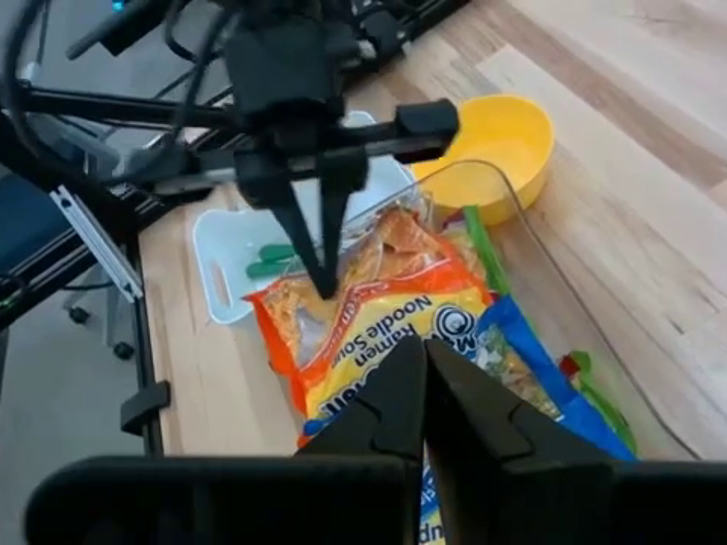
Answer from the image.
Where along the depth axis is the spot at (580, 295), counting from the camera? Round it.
approximately 36 centimeters
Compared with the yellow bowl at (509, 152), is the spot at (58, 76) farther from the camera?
yes
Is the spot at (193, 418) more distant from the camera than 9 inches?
yes
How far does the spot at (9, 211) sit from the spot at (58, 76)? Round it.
approximately 219 centimeters
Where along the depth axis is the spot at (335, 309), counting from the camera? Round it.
approximately 29 centimeters
